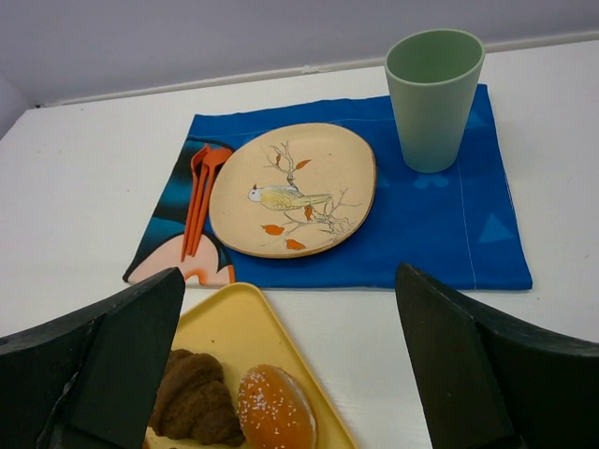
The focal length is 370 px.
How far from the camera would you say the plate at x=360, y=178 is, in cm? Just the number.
41

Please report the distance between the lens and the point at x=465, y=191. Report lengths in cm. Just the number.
39

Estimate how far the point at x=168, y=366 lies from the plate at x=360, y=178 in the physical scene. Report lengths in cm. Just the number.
27

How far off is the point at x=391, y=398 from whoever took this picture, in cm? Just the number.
30

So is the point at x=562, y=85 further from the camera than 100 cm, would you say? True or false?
false

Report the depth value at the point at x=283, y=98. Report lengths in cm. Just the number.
57

